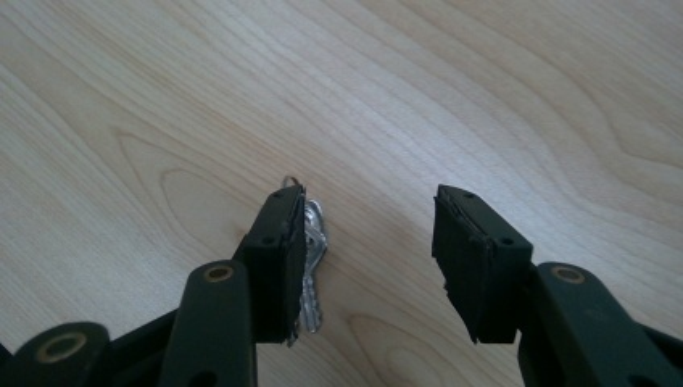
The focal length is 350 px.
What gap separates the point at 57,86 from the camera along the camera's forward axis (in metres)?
0.159

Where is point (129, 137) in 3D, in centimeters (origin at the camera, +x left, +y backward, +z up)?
(9.3, -15.4, 2.4)

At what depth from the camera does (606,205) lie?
0.448 feet

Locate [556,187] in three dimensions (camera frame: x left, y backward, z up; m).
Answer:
(-0.086, -0.139, 0.002)

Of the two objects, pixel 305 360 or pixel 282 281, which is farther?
pixel 305 360

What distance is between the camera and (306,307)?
0.140 meters

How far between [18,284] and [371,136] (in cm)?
16.5

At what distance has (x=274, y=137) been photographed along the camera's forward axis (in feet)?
0.489

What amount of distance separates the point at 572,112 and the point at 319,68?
10.5cm

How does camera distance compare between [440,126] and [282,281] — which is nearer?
[282,281]

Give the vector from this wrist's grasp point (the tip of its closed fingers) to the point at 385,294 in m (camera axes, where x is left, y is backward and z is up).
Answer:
(-0.009, -0.028, -0.034)

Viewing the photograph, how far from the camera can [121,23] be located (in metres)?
0.160

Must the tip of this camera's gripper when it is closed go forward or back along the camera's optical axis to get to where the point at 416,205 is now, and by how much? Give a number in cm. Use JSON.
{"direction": "forward", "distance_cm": 3.0}

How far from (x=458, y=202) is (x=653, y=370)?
50 mm

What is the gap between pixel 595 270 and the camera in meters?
0.135

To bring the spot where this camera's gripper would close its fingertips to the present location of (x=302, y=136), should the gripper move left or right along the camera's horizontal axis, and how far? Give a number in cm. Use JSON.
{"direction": "left", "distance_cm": 2.5}

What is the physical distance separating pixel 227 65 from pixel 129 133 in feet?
0.174

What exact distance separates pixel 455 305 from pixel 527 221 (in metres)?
0.070

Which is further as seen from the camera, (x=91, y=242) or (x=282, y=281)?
(x=91, y=242)

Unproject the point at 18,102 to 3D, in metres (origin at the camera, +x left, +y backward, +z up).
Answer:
(0.148, -0.160, 0.042)

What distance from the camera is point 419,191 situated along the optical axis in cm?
14.2

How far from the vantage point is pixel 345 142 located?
147 mm

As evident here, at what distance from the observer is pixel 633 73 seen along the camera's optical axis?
0.461ft

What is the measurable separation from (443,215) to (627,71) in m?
0.114

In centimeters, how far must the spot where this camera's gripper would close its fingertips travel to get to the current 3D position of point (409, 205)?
3.5
